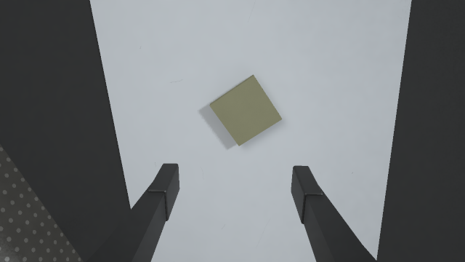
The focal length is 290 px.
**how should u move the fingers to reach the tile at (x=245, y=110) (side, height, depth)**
right: 0.009 m, then up: 0.000 m, then forward: 0.140 m

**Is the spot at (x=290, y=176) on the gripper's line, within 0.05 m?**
no

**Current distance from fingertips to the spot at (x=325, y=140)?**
0.179 m

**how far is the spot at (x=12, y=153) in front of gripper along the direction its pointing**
0.151 m

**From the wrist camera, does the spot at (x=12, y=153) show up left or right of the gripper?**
left

